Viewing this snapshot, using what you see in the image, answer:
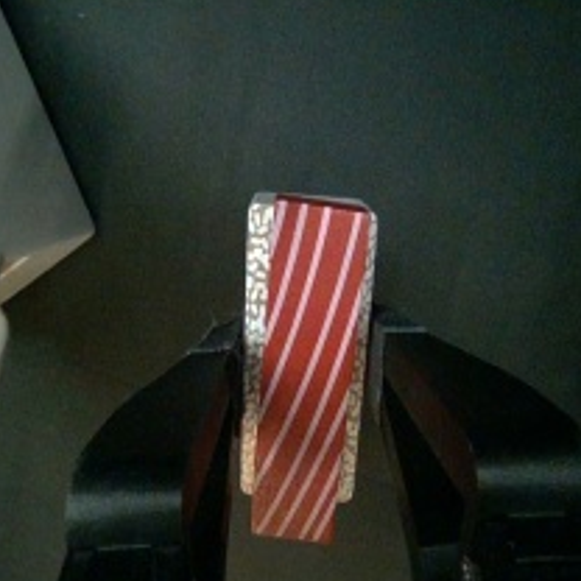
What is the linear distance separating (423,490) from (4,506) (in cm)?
21.5

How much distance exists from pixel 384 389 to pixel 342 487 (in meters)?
0.03

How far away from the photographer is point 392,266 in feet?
0.63

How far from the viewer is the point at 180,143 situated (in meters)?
0.19

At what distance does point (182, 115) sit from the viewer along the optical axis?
0.19 meters

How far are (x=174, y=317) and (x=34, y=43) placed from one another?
0.359 ft

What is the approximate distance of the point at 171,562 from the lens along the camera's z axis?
0.07 m

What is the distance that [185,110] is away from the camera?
0.19 metres

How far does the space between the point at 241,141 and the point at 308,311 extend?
9.2 centimetres

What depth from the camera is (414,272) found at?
191 mm

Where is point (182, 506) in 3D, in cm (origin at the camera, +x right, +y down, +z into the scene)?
(-1.7, 2.6, 7.1)

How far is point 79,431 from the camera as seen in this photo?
210 millimetres

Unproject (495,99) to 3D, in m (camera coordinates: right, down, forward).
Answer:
(0.084, -0.059, 0.180)

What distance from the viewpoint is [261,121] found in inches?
7.34

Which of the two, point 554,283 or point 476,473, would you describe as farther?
point 554,283

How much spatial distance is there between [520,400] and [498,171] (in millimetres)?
122

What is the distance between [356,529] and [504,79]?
162mm

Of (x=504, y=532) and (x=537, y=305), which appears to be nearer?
(x=504, y=532)

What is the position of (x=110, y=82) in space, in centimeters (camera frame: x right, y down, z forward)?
(-7.9, -6.8, 18.7)

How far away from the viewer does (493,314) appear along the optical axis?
191 mm

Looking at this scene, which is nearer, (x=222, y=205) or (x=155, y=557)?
(x=155, y=557)
